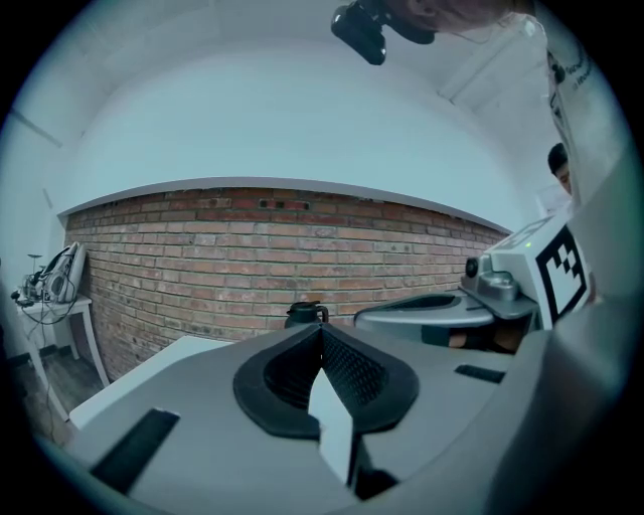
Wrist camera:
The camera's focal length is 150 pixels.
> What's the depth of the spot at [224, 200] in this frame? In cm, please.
about 60.8 cm
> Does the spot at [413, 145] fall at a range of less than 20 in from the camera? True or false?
false
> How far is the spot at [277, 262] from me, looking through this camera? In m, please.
about 0.634 m
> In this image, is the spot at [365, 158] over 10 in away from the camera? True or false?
true
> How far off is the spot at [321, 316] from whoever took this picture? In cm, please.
about 58.5 cm
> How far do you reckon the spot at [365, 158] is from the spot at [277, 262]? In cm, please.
about 58.6 cm
